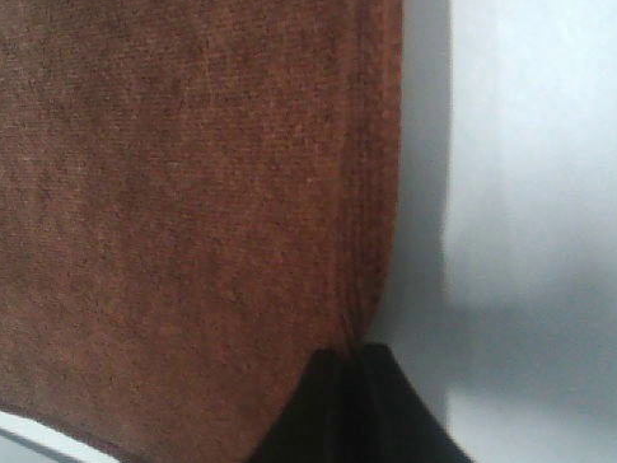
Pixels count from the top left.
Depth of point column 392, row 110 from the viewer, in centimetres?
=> About 11.7 centimetres.
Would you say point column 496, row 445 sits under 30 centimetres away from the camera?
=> yes
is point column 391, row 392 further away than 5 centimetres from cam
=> yes
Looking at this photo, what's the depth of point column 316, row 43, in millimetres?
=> Around 123 millimetres.
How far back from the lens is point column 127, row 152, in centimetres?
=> Point column 127, row 152 sits about 15.9 centimetres away.
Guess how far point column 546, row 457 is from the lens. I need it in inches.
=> 5.0 inches from the camera.
